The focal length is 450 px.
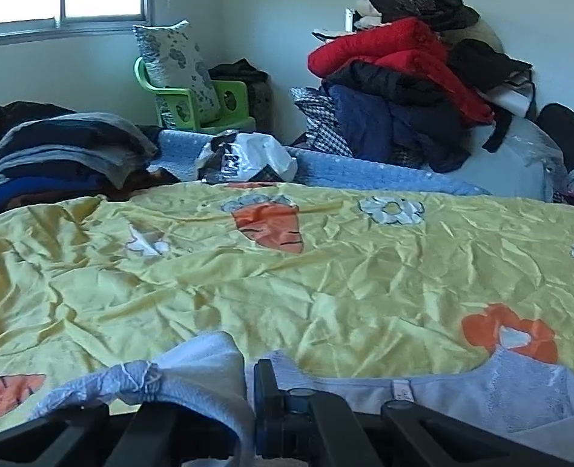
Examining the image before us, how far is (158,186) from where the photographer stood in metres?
0.70

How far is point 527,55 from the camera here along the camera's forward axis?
1753 millimetres

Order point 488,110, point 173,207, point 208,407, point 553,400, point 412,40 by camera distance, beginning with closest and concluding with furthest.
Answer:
1. point 208,407
2. point 553,400
3. point 173,207
4. point 412,40
5. point 488,110

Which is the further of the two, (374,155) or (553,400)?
(374,155)

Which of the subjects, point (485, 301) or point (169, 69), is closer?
point (485, 301)

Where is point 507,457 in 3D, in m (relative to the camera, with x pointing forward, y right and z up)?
(0.065, 0.040, -0.038)

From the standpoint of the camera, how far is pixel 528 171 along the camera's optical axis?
1485 mm

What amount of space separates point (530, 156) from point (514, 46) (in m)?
0.65

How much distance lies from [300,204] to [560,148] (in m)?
1.54

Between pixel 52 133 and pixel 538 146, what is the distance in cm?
158.6

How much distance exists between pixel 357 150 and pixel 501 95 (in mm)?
644

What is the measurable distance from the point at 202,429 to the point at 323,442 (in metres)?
0.03

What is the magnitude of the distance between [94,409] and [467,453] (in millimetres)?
76

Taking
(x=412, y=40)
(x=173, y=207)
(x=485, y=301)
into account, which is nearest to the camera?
(x=485, y=301)

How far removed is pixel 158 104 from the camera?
81.31 inches

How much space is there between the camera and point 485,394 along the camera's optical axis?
0.29 meters

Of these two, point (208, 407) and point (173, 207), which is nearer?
point (208, 407)

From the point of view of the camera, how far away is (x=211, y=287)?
42.0 cm

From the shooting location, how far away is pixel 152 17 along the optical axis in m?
2.24

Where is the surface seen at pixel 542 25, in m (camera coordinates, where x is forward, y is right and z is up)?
(1.665, 1.178, 0.949)

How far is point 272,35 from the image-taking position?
2497 millimetres

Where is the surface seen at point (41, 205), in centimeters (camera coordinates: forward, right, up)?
(53.3, -32.0, 4.1)

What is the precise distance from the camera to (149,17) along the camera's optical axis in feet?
7.30
